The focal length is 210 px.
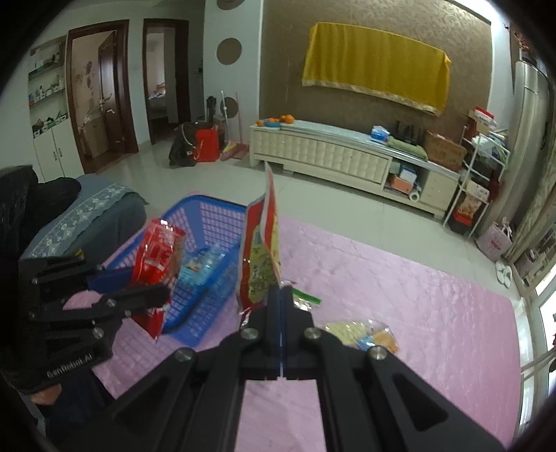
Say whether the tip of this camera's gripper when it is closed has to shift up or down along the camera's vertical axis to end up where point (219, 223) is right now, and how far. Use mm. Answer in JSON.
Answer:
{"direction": "up", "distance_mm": 61}

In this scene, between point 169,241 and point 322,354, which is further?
point 169,241

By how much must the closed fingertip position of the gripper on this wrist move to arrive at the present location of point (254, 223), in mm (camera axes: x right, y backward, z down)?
(-23, -59, -47)

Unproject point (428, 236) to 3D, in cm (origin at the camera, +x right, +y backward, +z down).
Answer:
(102.3, -119.8, 0.4)

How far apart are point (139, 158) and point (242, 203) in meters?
1.77

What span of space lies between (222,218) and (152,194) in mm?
1398

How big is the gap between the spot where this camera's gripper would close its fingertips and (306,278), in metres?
0.30

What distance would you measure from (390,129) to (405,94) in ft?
1.13

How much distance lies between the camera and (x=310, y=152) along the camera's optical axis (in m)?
1.48

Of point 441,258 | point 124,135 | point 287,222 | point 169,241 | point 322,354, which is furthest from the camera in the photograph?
point 124,135

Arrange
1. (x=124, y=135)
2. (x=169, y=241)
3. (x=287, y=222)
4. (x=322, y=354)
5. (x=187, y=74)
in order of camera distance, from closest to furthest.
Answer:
1. (x=322, y=354)
2. (x=169, y=241)
3. (x=287, y=222)
4. (x=124, y=135)
5. (x=187, y=74)

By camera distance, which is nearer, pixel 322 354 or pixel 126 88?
pixel 322 354

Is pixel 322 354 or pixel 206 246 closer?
pixel 322 354

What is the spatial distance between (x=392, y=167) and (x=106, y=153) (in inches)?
150.71

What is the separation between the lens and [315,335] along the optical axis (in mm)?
77

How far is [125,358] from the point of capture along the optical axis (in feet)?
0.82

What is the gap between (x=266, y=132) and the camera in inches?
59.32

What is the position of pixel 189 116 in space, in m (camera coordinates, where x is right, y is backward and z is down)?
(-1.446, -2.817, -1.928)

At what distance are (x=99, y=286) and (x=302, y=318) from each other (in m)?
0.15

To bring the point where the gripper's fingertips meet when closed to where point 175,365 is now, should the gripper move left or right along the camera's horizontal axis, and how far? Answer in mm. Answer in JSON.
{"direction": "left", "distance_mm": 37}

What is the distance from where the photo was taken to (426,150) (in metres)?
1.18

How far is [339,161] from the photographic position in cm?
143.7

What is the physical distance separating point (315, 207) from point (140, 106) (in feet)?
8.38

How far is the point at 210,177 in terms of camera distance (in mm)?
1614

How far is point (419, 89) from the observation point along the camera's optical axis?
1.02m

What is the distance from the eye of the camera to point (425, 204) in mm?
1334

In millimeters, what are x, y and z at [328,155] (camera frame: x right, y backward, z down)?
(356, -1443, -584)
